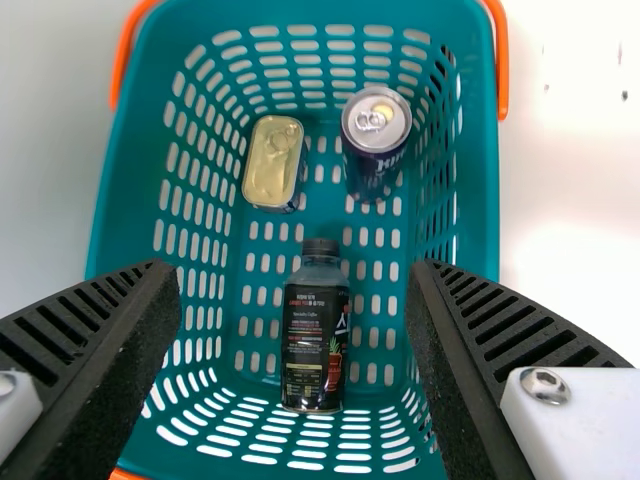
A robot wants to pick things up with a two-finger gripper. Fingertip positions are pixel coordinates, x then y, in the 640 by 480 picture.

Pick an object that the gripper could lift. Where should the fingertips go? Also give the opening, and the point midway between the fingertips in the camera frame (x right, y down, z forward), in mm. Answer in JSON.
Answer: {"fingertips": [[275, 319], [361, 323]], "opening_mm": 87, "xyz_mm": [-2, 88, 392]}

